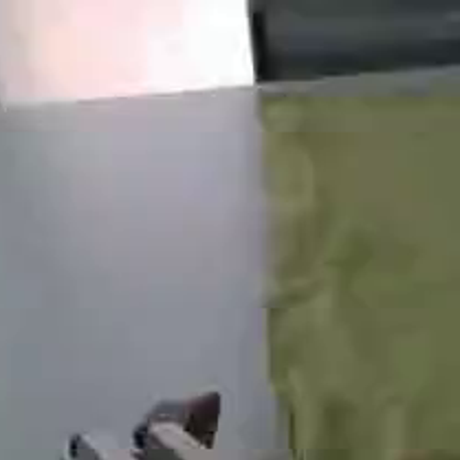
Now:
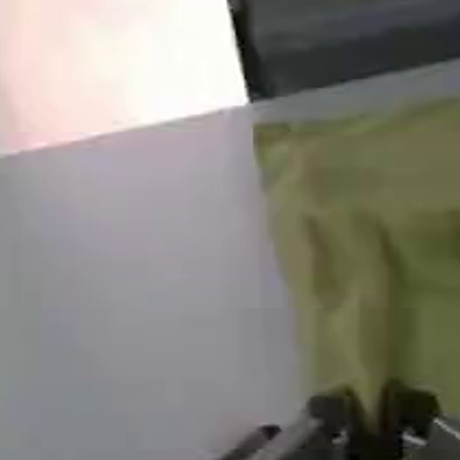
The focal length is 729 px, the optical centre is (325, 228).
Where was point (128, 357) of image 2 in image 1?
[167, 234]
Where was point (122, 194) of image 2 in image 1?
[158, 137]
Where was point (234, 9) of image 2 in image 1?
[254, 6]
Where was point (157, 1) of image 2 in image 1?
out of view
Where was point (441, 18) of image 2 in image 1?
[438, 38]
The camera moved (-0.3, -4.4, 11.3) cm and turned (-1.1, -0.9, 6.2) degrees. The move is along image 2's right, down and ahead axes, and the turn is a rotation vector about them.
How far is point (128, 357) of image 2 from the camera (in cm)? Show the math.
Same point in image 1: (167, 234)
Lens distortion: small
Without the rotation = (167, 234) rotated by (1.1, 0.9, -6.2) degrees = (180, 236)
Parallax in y = 236 - 357 = -121 px
Pixels from centre = 236 - 228 = 8 px
Depth = (focal length * move down - pixels from centre * move ahead) / parallax = (729 * (-4.4) - 8 * 11.3) / (-121) = (-3207.6 - 90.4) / (-121) = -3298 / (-121) = 27.3 cm
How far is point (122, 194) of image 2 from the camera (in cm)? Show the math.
Same point in image 1: (158, 137)
Lens distortion: small
Without the rotation = (158, 137) rotated by (1.1, 0.9, -6.2) degrees = (160, 141)
Parallax in y = 141 - 194 = -53 px
Pixels from centre = 141 - 228 = -87 px
Depth = (focal length * move down - pixels from centre * move ahead) / parallax = (729 * (-4.4) - (-87) * 11.3) / (-53) = (-3207.6 - (-983.1)) / (-53) = -2224.5 / (-53) = 42.0 cm
